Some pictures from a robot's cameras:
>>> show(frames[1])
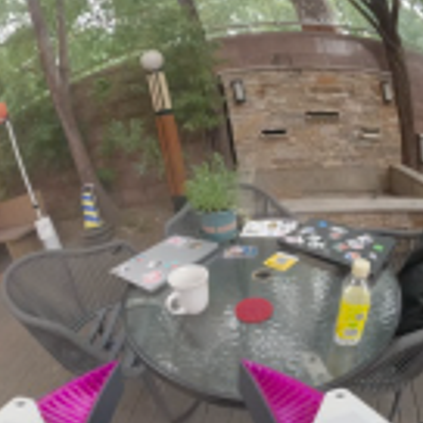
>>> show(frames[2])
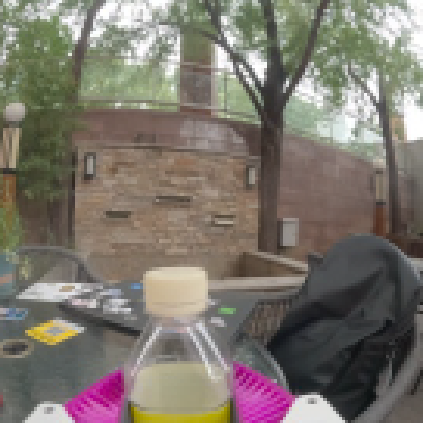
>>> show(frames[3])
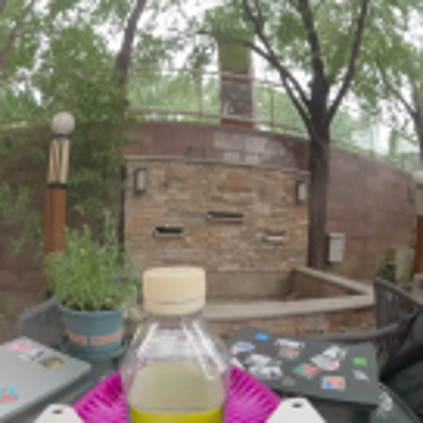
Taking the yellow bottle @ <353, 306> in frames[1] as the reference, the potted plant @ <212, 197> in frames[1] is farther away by 50.5 cm.
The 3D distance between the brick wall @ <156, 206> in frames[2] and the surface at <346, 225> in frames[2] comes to 339.1 cm.
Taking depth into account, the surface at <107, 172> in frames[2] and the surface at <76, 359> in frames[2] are 305.3 cm apart.
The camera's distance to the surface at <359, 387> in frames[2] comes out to 33.6 cm.
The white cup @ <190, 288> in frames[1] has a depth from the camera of 57.3 cm.
